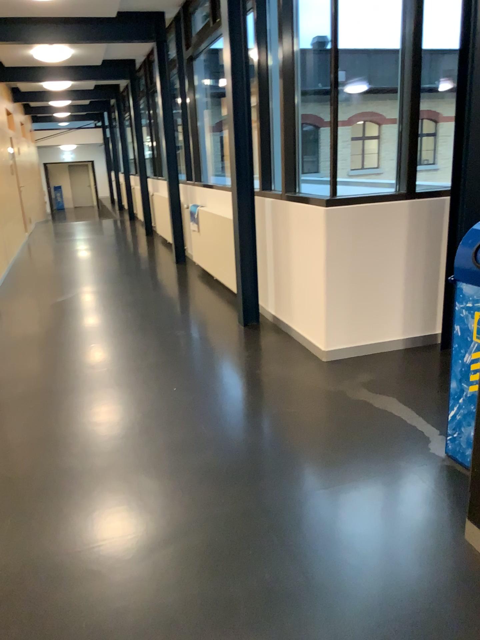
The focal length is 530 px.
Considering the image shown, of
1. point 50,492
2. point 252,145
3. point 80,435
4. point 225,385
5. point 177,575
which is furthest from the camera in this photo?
point 252,145

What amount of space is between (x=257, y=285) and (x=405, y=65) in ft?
6.64

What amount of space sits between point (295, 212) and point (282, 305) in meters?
0.84

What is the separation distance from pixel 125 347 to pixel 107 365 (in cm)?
35

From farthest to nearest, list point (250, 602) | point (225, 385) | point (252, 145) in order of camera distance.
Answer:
point (252, 145), point (225, 385), point (250, 602)

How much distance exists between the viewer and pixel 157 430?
9.50ft

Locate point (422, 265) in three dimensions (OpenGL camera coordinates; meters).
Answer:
(1.30, 0.34, -3.76)

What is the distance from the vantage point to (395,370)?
11.5 ft

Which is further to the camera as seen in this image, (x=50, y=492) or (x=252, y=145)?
(x=252, y=145)

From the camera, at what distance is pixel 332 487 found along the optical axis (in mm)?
2312

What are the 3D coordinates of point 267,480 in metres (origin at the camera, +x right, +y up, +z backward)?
(0.13, -0.75, -2.39)

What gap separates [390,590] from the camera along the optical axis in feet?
5.76

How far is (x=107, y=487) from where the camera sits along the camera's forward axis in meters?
2.39

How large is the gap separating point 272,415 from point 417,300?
60.3 inches

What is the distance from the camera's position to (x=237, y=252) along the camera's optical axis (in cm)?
448

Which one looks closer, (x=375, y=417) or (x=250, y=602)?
(x=250, y=602)

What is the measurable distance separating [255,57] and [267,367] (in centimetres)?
231

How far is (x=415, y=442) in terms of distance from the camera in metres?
2.64

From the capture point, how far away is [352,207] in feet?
11.4

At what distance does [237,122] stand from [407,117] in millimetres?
1350

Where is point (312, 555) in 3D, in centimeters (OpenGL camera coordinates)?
(27, -88, -192)

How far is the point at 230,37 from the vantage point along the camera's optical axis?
160 inches

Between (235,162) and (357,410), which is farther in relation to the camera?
(235,162)
